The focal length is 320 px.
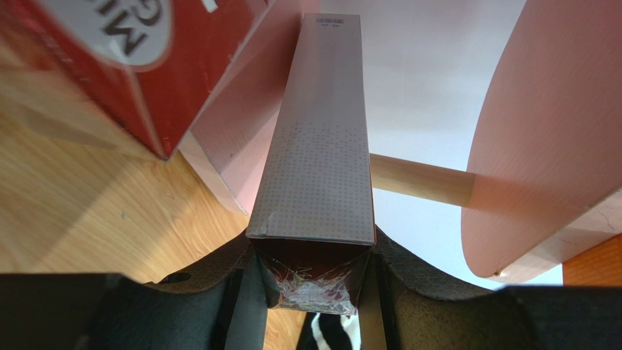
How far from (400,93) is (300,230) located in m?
0.316

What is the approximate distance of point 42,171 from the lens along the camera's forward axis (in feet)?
0.361

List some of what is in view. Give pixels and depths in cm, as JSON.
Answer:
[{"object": "shelf", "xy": [544, 131], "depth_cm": 14.3}, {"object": "toothpaste carton", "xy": [321, 145], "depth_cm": 12.5}]

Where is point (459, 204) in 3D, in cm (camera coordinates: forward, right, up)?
(26.1, 12.0, -2.2)

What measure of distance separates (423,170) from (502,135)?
7.0 centimetres

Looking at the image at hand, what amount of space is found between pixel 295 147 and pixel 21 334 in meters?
0.100

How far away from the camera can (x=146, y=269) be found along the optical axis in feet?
0.561

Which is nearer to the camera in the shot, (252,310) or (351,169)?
(252,310)

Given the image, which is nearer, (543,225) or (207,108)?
(543,225)

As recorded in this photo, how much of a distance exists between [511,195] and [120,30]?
7.08 inches

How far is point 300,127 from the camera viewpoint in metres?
0.132

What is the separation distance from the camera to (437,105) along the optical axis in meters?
0.370

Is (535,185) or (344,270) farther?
(535,185)

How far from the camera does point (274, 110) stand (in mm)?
224

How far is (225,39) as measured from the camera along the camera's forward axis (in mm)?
82

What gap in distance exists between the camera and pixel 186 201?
7.62 inches

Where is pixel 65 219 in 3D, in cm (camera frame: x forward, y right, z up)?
(12.2, -9.7, -1.6)

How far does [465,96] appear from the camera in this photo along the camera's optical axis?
35.2 centimetres
